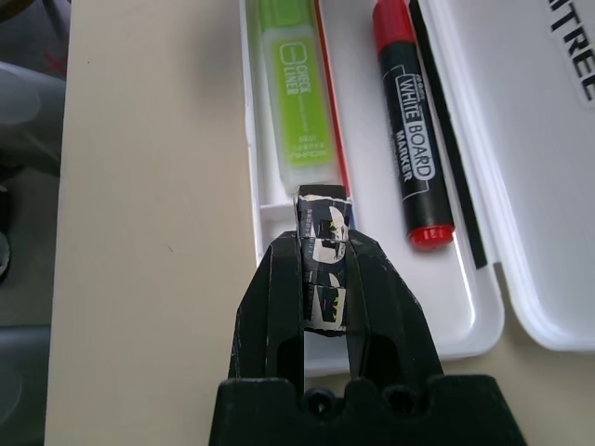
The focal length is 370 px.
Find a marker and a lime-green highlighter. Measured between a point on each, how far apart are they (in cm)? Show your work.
Marker: pixel (429, 217), depth ~ 13.7 cm
Lime-green highlighter: pixel (304, 137), depth ~ 15.0 cm
Difference across the image ~ 5.7 cm
Depth difference = 15.0 - 13.7 = 1.3 cm
Straight-line distance = sqrt(difference across the image**2 + depth difference**2) = sqrt(5.7**2 + 1.3**2) = 5.8 cm
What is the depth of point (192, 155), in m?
0.169
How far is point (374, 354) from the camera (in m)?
0.081
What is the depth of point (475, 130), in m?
0.150
